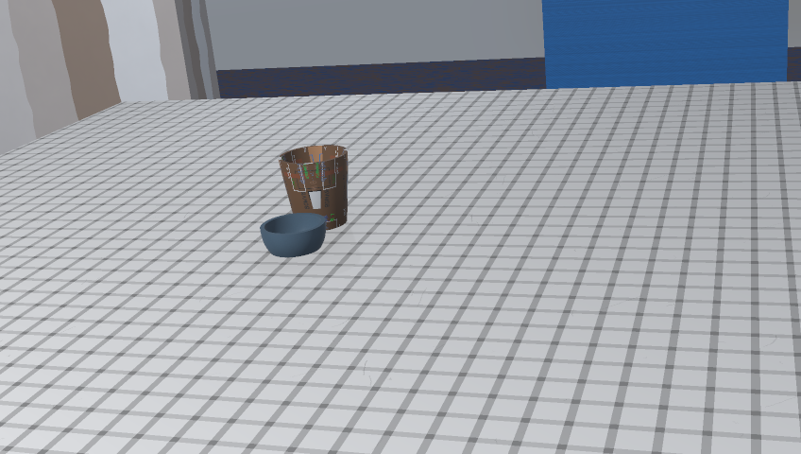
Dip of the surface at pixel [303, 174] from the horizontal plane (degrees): 84°
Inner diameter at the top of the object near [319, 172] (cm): 5.2 centimetres
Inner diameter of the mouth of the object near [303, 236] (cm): 4.5 centimetres
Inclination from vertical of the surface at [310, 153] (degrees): 6°
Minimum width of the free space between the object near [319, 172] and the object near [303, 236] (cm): 0.9 centimetres
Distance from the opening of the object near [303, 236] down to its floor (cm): 1.7 centimetres
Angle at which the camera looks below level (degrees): 19°
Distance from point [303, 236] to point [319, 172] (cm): 6.4 centimetres
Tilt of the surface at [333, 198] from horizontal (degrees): 83°
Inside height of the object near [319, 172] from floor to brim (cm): 5.7 centimetres
